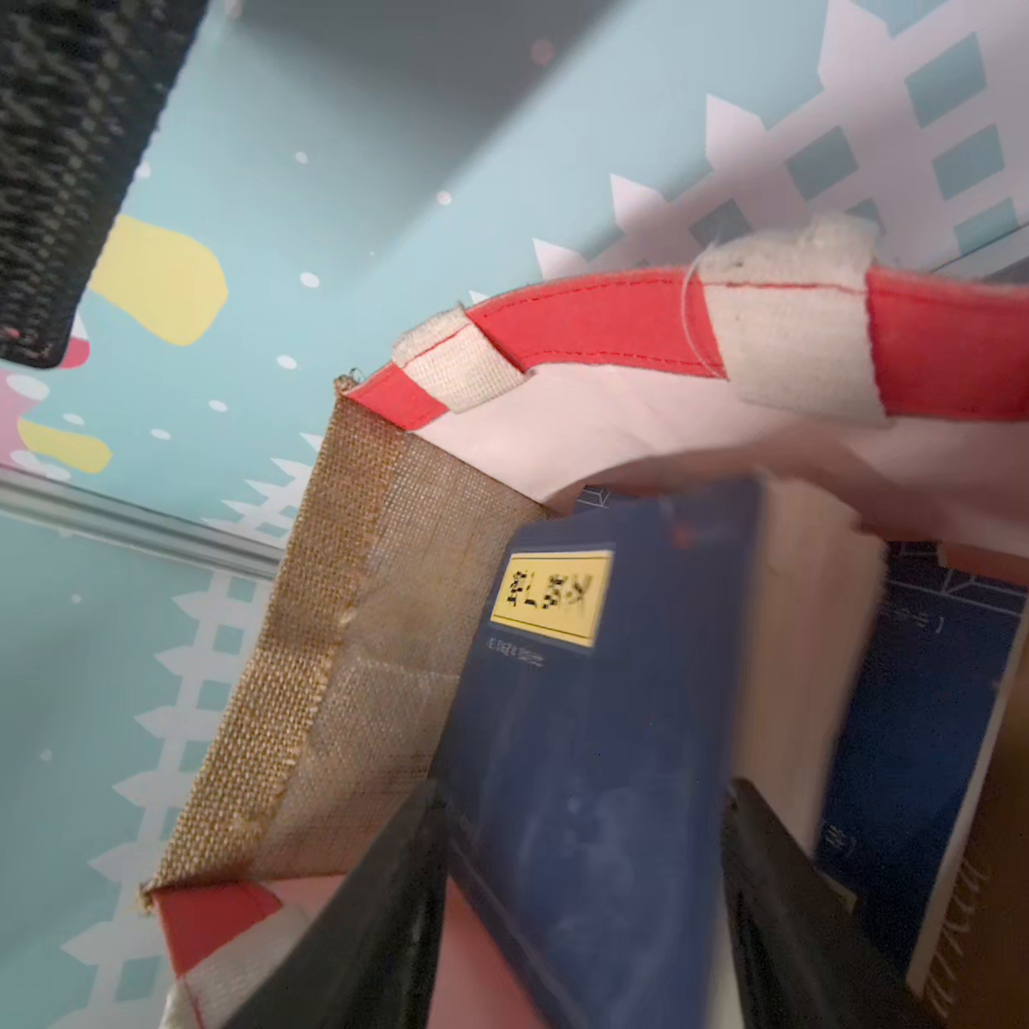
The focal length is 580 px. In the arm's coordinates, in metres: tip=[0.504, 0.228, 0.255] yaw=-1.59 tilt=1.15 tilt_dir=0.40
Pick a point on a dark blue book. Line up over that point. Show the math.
Dark blue book: pixel (924, 713)
Going straight down, the gripper lands at: (837, 842)
Offset right in the image ≈ 0.029 m
Offset up in the image ≈ 0.030 m
Image right, in the arm's axes = (cos(yaw), sin(yaw)) = (cos(-1.59), sin(-1.59)) = (-0.019, -1.000)
Image up, in the arm's axes = (-sin(yaw), cos(yaw)) = (1.000, -0.019)
Move = offset right × image right + offset up × image up = 0.029 × (-0.019, -1.000) + 0.030 × (1.000, -0.019) = (0.029, -0.030) m
Target = tip + move = (0.504, 0.228) + (0.029, -0.030) = (0.533, 0.198) m
Length of the move = √(0.029² + (-0.030)²) = 0.042 m
Lined up before moving (within 0.02 m)? 0.042 ≥ 0.02, so no
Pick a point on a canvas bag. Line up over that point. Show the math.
Canvas bag: pixel (999, 416)
Going straight down, the gripper lands at: (837, 842)
Offset right in the image ≈ 0.071 m
Offset up in the image ≈ 0.060 m
Image right, in the arm's axes = (cos(yaw), sin(yaw)) = (cos(-1.59), sin(-1.59)) = (-0.019, -1.000)
Image up, in the arm's axes = (-sin(yaw), cos(yaw)) = (1.000, -0.019)
Move = offset right × image right + offset up × image up = 0.071 × (-0.019, -1.000) + 0.060 × (1.000, -0.019) = (0.059, -0.072) m
Target = tip + move = (0.504, 0.228) + (0.059, -0.072) = (0.563, 0.156) m
Length of the move = √(0.059² + (-0.072)²) = 0.093 m
Lined up before moving (within 0.02 m)? 0.093 ≥ 0.02, so no
